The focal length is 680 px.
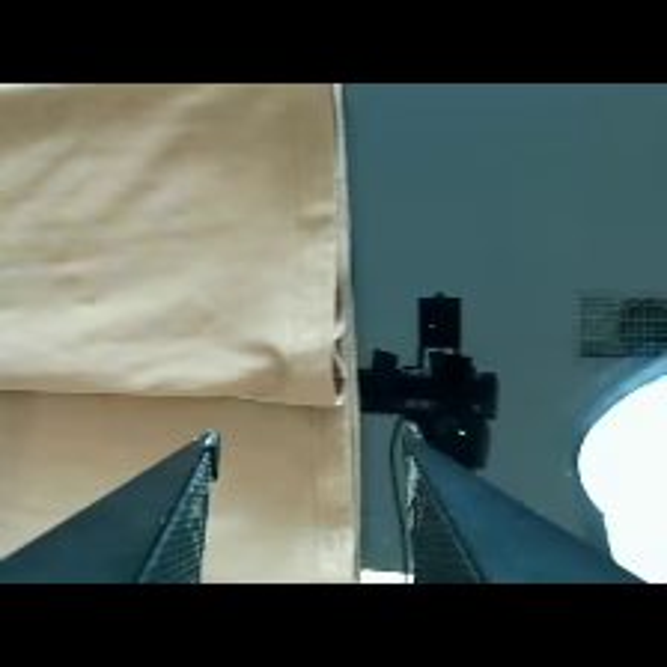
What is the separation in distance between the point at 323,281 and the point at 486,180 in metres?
0.100

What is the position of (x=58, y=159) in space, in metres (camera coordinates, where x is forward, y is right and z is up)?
(0.392, -0.133, 0.121)

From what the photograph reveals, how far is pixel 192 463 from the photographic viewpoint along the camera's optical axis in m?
0.144

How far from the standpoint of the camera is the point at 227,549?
1.263 feet

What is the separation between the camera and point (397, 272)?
1.200 ft

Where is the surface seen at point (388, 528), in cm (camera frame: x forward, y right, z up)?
(37.2, 5.4, -8.6)

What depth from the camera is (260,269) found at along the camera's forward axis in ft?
1.211

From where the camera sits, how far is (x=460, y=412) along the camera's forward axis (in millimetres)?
364

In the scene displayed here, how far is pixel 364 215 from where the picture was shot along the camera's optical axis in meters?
0.367

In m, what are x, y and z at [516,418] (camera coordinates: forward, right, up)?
(0.359, 0.119, -0.025)

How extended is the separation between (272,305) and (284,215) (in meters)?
0.049

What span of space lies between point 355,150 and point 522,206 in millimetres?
92

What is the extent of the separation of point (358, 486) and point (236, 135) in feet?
0.669

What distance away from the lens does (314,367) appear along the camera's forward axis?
1.168ft

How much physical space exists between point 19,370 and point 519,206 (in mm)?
292

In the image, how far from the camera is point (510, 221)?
356mm

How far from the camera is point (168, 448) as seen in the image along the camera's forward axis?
1.276 ft

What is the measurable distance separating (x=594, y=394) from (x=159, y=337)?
23.4 centimetres
